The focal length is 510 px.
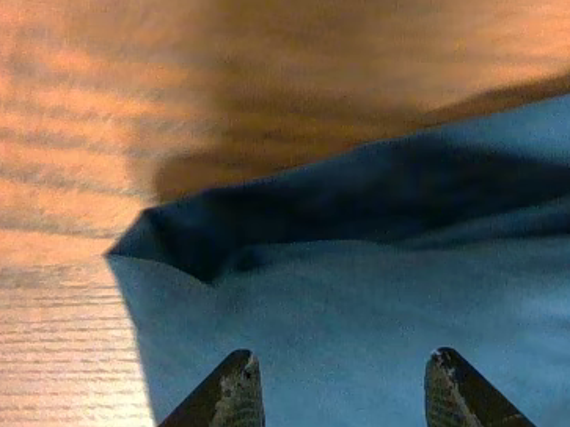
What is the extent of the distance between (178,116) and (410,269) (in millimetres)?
92

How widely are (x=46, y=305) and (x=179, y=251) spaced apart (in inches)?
1.82

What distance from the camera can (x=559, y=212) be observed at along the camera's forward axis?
0.171 m

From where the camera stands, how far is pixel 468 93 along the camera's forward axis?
166 millimetres

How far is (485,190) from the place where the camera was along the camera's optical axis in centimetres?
17.1

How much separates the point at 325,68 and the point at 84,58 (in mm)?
75

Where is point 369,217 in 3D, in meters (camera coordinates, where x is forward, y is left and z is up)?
(0.173, -0.029, -0.001)

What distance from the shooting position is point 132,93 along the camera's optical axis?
0.165m

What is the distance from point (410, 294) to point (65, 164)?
0.121 metres

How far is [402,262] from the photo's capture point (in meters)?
0.174

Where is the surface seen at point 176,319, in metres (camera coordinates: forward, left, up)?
(0.176, 0.035, -0.035)

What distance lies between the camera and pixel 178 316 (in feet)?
0.576

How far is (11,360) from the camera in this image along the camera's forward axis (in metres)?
0.179

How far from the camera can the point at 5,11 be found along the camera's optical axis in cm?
16.1

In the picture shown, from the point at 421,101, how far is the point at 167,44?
8.4 cm

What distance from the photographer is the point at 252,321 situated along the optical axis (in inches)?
6.94

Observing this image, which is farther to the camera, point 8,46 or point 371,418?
point 371,418

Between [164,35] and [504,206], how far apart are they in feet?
0.416

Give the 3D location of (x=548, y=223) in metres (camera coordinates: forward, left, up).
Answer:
(0.172, -0.094, -0.004)
